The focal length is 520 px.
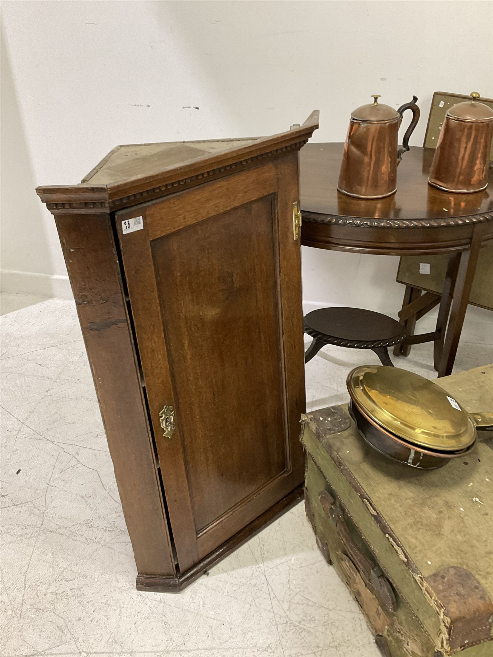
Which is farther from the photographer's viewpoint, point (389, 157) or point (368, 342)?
point (368, 342)

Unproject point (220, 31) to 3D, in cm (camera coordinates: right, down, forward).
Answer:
(-10, -117, 203)

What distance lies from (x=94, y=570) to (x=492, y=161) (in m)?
1.83

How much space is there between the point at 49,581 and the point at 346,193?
54.1 inches

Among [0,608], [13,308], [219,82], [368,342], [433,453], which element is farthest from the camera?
[13,308]

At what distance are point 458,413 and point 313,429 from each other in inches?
13.3

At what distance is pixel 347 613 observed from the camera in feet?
4.34

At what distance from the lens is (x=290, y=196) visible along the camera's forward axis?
1.19 meters

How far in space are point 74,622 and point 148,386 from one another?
0.72 metres

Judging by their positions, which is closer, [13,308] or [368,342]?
[368,342]

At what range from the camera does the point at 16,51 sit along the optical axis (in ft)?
7.43

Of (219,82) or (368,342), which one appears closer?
(368,342)

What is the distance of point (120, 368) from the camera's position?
1040 millimetres

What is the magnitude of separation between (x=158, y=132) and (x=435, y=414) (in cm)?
178

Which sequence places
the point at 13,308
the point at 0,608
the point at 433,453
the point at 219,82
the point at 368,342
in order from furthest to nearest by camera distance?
the point at 13,308 > the point at 219,82 > the point at 368,342 > the point at 0,608 > the point at 433,453

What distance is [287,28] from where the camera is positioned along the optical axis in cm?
196

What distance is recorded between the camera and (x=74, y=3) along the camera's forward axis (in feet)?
6.87

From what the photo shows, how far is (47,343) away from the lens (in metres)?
2.48

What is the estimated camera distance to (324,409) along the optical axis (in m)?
1.34

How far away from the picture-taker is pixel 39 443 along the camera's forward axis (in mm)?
1900

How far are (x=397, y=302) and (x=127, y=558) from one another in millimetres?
1597

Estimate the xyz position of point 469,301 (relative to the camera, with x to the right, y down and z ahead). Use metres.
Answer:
(0.83, -0.10, 1.93)

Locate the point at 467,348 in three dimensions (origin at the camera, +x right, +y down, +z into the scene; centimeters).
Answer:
(99, 9, 232)
